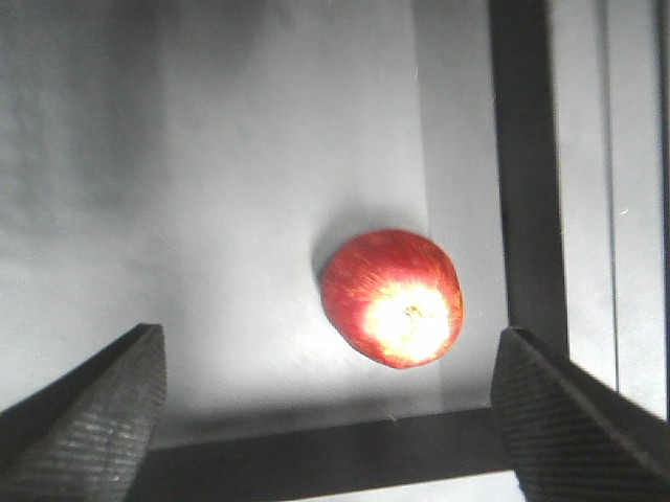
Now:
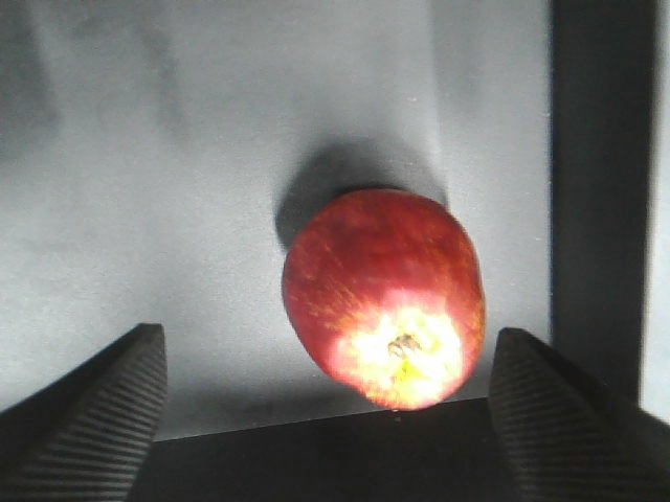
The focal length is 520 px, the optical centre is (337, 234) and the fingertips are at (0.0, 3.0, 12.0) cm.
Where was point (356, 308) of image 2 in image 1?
[381, 285]
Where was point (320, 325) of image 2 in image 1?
[356, 301]
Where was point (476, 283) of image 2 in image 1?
[456, 279]
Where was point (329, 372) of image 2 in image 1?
[360, 335]
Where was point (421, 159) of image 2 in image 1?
[414, 217]
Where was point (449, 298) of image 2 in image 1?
[440, 282]
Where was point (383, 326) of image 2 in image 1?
[398, 298]
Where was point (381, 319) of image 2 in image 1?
[397, 292]
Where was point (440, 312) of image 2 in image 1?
[434, 289]
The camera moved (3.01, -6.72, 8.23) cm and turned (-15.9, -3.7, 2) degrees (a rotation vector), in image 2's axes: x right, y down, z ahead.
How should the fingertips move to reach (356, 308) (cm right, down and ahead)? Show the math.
In image 1: (381, 285)
Lens distortion: small
With the camera's turn undone = (381, 285) rotated by (15.9, 3.7, -2) degrees = (415, 137)
Shift in y = 137 - 308 = -171 px
Pixels from centre = 137 - 234 = -97 px
Depth = (focal length * move down - pixels from centre * move ahead) / shift = (520 * (-6.72) - (-97) * 8.23) / (-171) = (-3494.4 - (-798.31)) / (-171) = -2696.09 / (-171) = 15.8 cm
Right of the camera = (x - centre x) * depth / focal length = (356 - 337) * 15.8 / 520 = 0.6 cm
Down from the camera = (y - centre y) * depth / focal length = (308 - 234) * 15.8 / 520 = 2.2 cm
Offset = (right, down, depth) - fingertips = (0.6, 2.2, 15.8) - (0.0, 3.0, 12.0) = (0.6, -0.8, 3.8) cm
Between the fingers? no
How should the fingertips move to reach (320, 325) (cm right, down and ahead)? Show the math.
In image 1: (356, 301)
Lens distortion: small
With the camera's turn undone = (356, 301) rotated by (15.9, 3.7, -2) degrees = (390, 154)
Shift in y = 154 - 325 = -171 px
Pixels from centre = 154 - 234 = -80 px
Depth = (focal length * move down - pixels from centre * move ahead) / shift = (520 * (-6.72) - (-80) * 8.23) / (-171) = (-3494.4 - (-658.4)) / (-171) = -2836 / (-171) = 16.6 cm
Right of the camera = (x - centre x) * depth / focal length = (320 - 337) * 16.6 / 520 = -0.5 cm
Down from the camera = (y - centre y) * depth / focal length = (325 - 234) * 16.6 / 520 = 2.9 cm
Offset = (right, down, depth) - fingertips = (-0.5, 2.9, 16.6) - (0.0, 3.0, 12.0) = (-0.5, -0.1, 4.6) cm
Between the fingers? no
